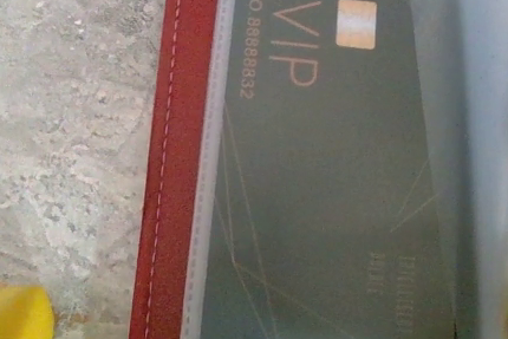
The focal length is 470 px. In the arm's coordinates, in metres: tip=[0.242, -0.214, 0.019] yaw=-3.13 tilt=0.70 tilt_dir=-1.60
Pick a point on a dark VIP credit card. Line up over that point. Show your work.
Dark VIP credit card: at (329, 210)
Where the gripper would land: (281, 313)
Gap right in the image ~ 0.009 m
Gap up in the image ~ 0.020 m
Image right, in the arm's axes = (cos(yaw), sin(yaw)) = (cos(-3.13), sin(-3.13)) = (-1.000, -0.012)
Image up, in the arm's axes = (-sin(yaw), cos(yaw)) = (0.012, -1.000)
Move = gap right * image right + gap up * image up = 0.009 * (-1.000, -0.012) + 0.020 * (0.012, -1.000) = (-0.009, -0.020) m
Target = tip + move = (0.242, -0.214) + (-0.009, -0.020) = (0.233, -0.234) m
Distance to move = sqrt((-0.009)**2 + (-0.020)**2) = 0.022 m
Already lined up (within 0.02 m)? 0.022 >= 0.02, so no
